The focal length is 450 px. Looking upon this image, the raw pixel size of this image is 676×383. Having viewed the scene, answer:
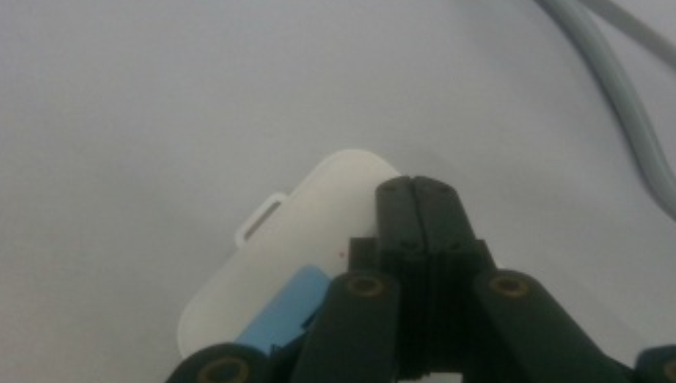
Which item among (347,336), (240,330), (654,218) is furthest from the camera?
(654,218)

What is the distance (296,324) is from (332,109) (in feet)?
0.228

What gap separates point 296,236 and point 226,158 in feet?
0.156

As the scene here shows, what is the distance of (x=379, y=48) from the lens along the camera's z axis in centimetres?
14.7

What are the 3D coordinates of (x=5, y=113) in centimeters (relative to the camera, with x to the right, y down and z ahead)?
(-10.9, -2.6, 15.3)

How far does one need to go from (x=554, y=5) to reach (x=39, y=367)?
0.200 meters

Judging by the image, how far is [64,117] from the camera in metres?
0.152

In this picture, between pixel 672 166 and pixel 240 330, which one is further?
pixel 672 166

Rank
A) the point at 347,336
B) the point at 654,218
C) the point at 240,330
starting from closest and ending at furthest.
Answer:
the point at 347,336, the point at 240,330, the point at 654,218

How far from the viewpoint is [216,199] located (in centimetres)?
14.5

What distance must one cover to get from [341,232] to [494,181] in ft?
0.190

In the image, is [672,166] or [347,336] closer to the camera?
[347,336]

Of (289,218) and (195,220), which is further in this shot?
(195,220)

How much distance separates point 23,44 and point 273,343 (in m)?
0.132

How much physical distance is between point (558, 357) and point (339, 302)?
0.031 metres

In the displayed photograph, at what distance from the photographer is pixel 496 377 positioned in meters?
0.060

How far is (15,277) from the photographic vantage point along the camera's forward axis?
0.147 metres

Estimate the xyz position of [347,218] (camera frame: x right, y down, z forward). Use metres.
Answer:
(0.002, 0.007, 0.112)

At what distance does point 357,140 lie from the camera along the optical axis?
0.144 meters

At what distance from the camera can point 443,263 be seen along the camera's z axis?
0.078 m

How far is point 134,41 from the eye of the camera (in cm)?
15.3

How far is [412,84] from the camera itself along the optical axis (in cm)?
14.4

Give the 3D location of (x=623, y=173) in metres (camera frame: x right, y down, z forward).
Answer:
(0.092, -0.006, 0.136)
